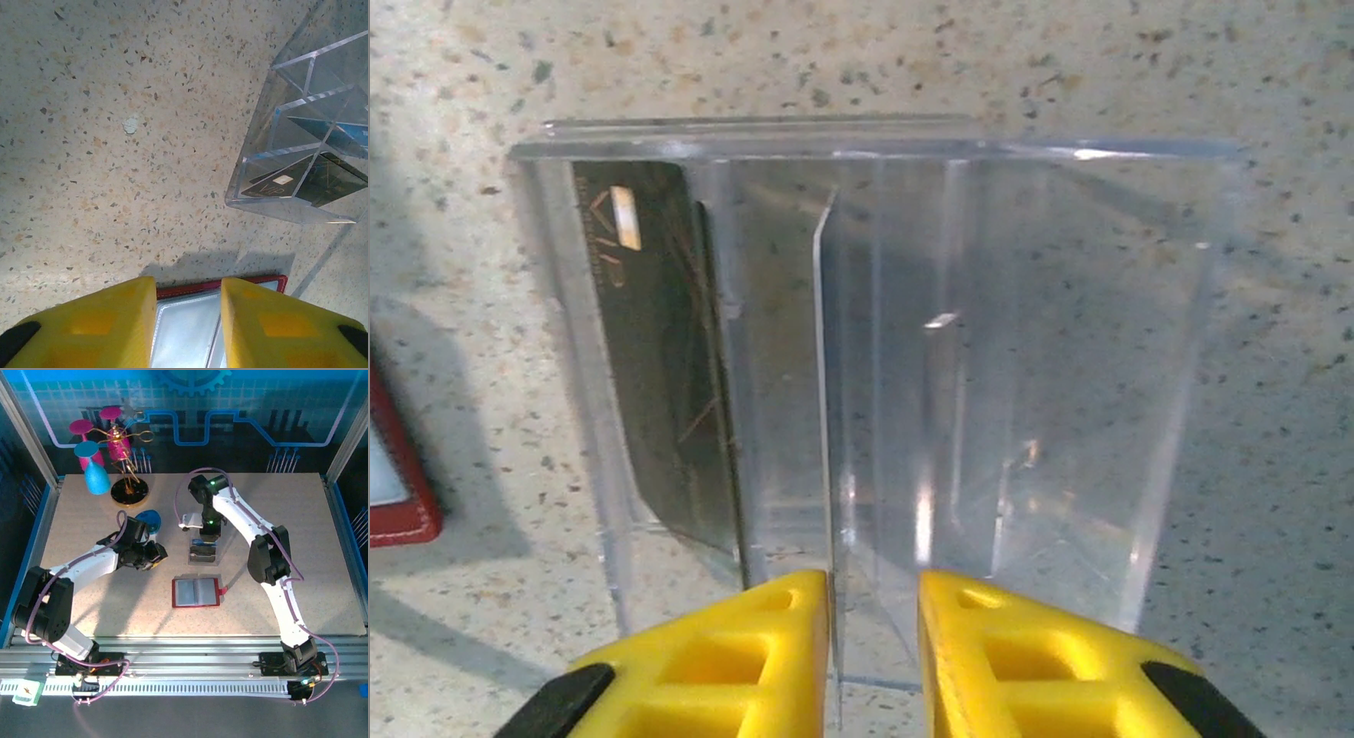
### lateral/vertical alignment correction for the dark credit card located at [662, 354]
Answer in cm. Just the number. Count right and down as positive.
(-3.9, -2.6)

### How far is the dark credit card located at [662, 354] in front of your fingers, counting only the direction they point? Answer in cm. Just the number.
3.4

